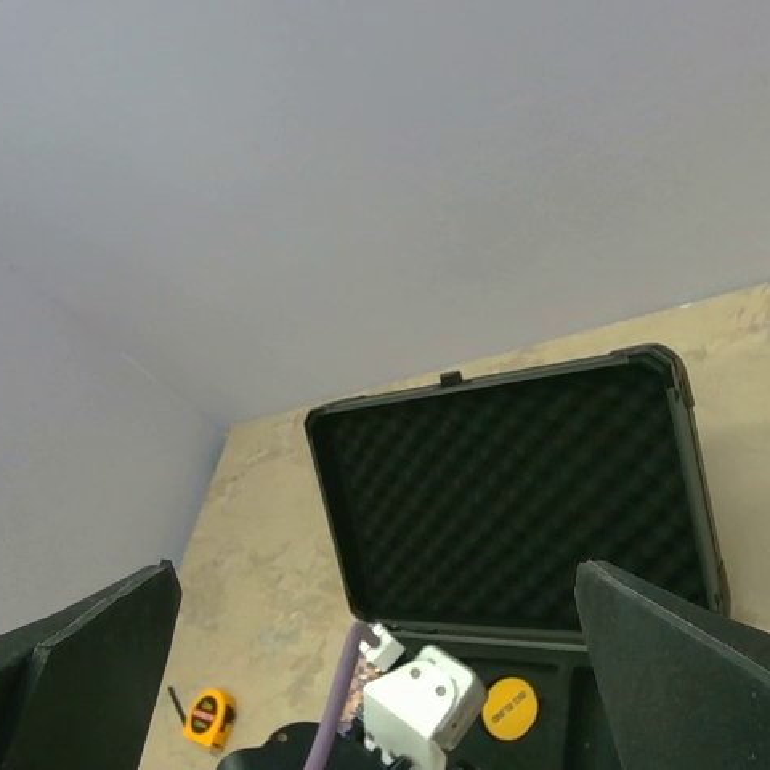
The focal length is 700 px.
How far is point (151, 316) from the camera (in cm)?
94.1
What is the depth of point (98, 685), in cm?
10.1
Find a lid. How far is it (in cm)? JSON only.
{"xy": [504, 477], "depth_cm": 56.4}
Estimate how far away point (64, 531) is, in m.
0.884
